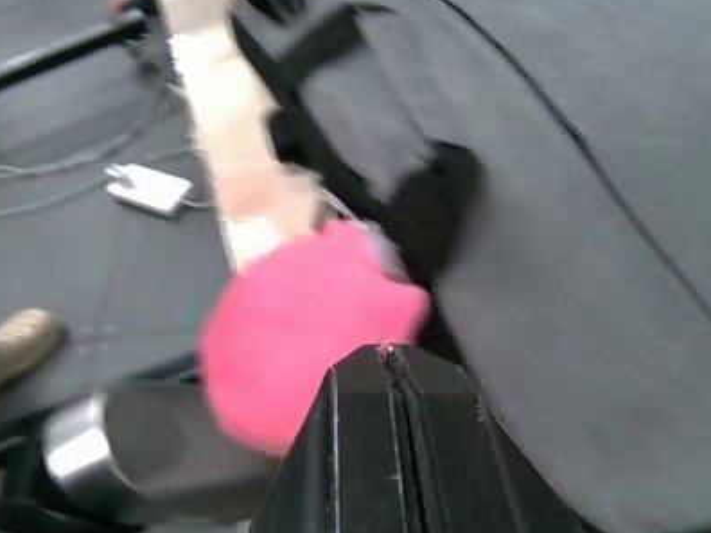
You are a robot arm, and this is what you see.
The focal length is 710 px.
Please compare the spot at pixel (349, 521) and the spot at pixel (237, 106) and say which is nearer to the camera.
spot at pixel (349, 521)
Depth reading at the spot at pixel (316, 43)? [millimetres] Number only.
377
Tell me the distance between the camera and the spot at pixel (334, 476). [millimetres] Number only.
64
Can you see whether the spot at pixel (446, 388) or the spot at pixel (65, 447) is farther from the camera?
spot at pixel (65, 447)
Find the distance between the spot at pixel (227, 201) and the camera. [millimetres] Number only.
351
